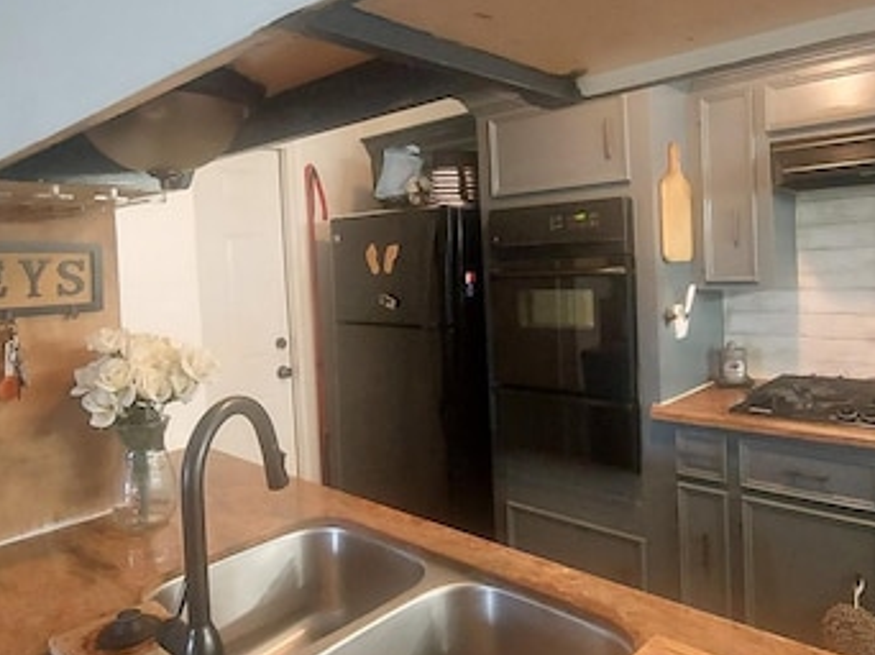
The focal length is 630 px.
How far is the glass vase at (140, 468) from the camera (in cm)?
135.6
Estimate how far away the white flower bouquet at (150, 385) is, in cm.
128.6
